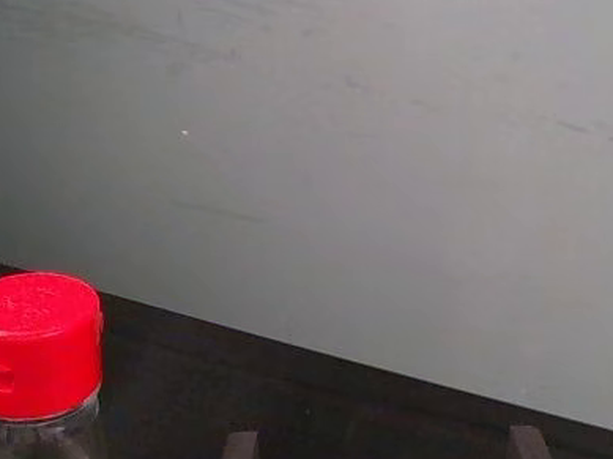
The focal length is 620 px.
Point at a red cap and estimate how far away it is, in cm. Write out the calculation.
Pixel: (32, 325)
Opposite edges: (31, 273), (31, 418)
Span in the image = 418 - 273 = 145 px
Physical span ≈ 3.4 cm
Depth = focal length · physical span / span in the image = 620 · 3.4 / 145 = 14.5 cm
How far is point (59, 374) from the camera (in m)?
0.136
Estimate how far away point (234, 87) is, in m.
0.685
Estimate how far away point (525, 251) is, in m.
0.674
